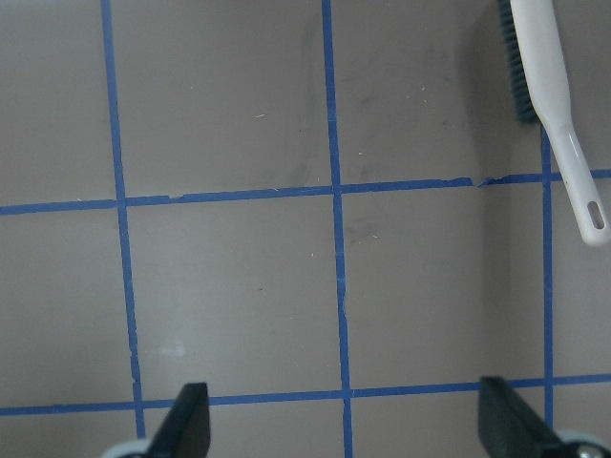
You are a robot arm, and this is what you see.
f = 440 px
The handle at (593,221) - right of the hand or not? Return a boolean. True
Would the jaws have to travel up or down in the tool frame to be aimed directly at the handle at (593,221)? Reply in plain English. In the gripper's own frame, pointing straight at the handle at (593,221) requires the gripper to move up.
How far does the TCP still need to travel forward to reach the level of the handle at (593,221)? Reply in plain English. To be level with the handle at (593,221), the gripper must still advance 26.5 centimetres.
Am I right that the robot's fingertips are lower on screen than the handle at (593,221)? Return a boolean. True.
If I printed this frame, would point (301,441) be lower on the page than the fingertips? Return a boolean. True.
